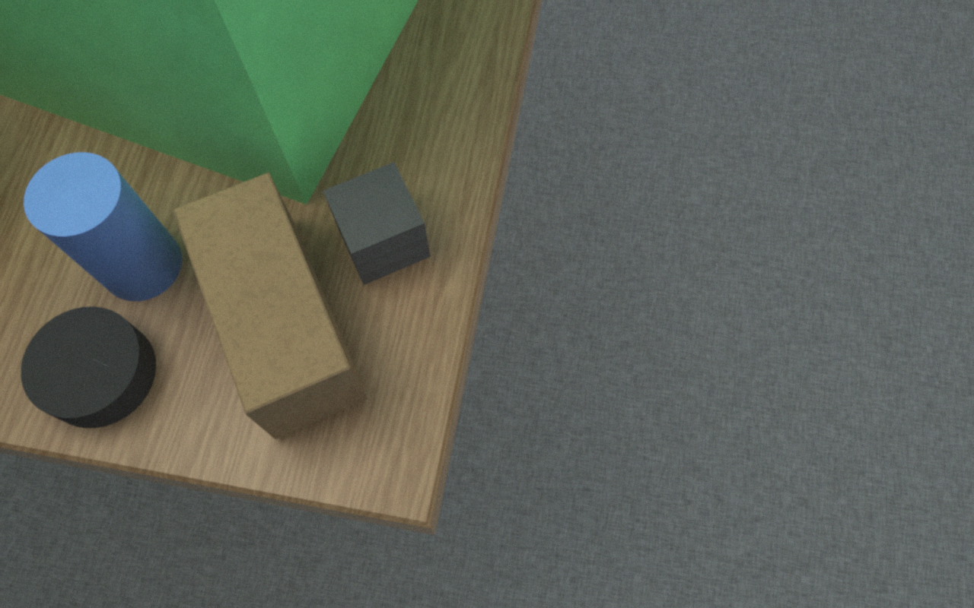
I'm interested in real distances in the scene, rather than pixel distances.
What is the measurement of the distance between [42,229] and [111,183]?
0.030m

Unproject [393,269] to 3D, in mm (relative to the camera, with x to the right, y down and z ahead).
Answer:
(-42, -16, 366)

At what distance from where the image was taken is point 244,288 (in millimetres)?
317

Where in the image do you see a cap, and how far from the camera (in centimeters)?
[88,367], 33.4 centimeters

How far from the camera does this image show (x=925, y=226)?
1.099 meters

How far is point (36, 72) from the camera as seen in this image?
0.364 m

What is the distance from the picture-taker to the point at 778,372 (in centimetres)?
102.4

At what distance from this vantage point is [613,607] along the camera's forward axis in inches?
36.32

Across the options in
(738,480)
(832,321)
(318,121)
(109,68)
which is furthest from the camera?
(832,321)

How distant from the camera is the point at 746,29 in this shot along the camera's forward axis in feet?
4.023

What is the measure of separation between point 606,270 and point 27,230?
2.610ft

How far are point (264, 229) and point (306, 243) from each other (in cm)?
4.8

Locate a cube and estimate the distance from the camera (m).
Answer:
(378, 223), 0.340 m

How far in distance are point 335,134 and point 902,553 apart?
86.9 cm

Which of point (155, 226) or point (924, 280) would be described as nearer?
point (155, 226)

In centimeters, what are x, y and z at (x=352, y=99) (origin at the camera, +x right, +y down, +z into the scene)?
(-6.5, -9.9, 39.0)

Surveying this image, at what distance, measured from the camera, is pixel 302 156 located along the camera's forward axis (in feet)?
1.179

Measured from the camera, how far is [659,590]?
929 mm

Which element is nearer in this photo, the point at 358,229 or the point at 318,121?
the point at 358,229
